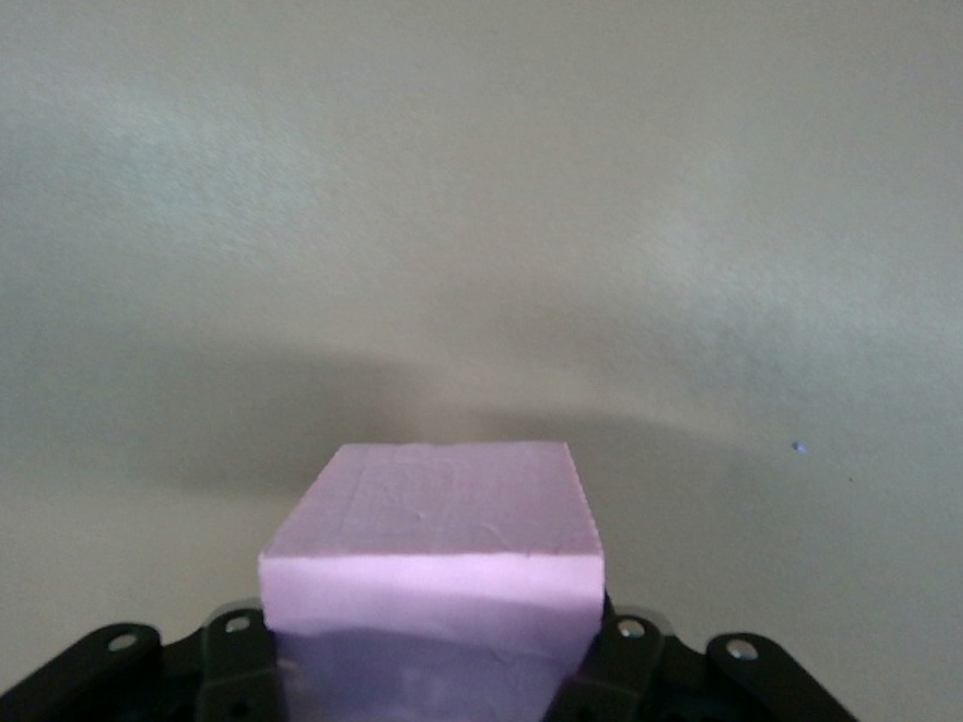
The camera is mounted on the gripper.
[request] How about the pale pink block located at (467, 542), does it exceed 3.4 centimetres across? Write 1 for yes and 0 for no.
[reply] 1
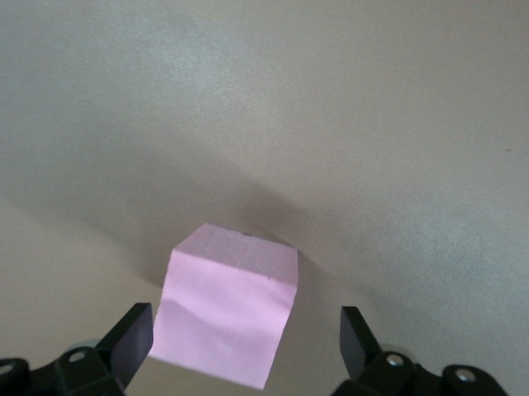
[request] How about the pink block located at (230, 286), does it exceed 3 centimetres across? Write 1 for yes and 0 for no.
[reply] 1
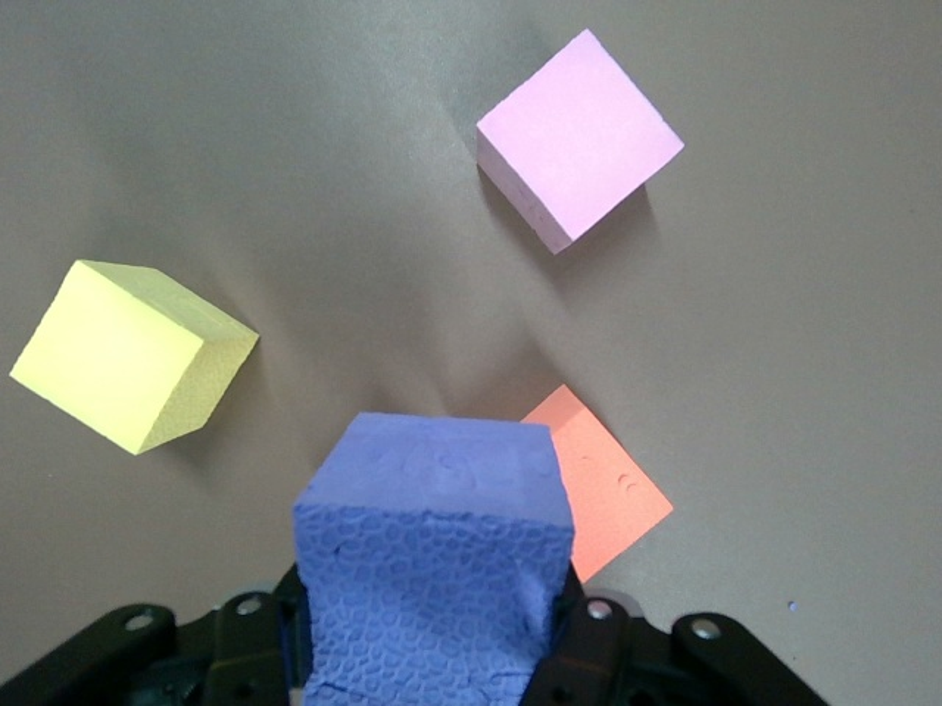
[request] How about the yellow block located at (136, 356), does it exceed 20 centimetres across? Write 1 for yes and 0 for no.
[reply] 0
